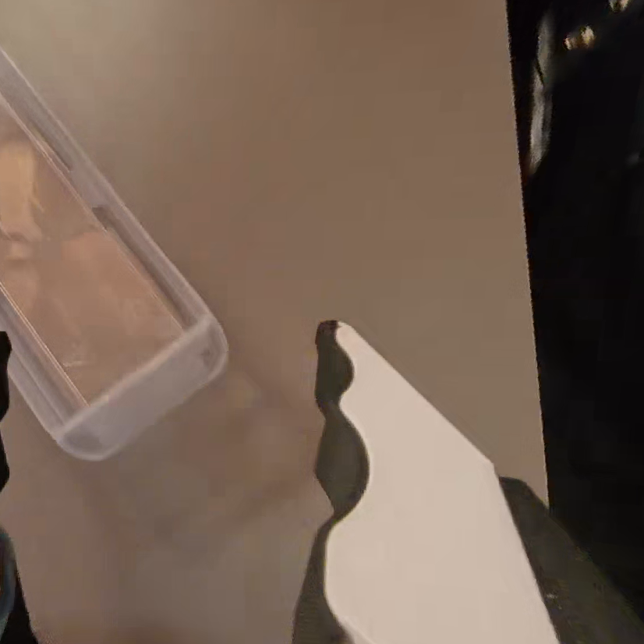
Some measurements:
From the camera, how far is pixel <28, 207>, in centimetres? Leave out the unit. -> 21.3
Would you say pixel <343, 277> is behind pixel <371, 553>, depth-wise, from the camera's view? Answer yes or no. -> yes
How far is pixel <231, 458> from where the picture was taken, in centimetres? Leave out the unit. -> 20.0
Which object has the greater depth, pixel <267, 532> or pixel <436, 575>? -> pixel <267, 532>
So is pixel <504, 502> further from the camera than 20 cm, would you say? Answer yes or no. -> no
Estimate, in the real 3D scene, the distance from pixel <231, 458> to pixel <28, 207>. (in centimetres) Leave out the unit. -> 11.5
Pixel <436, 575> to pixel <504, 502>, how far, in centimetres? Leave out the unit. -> 1.9
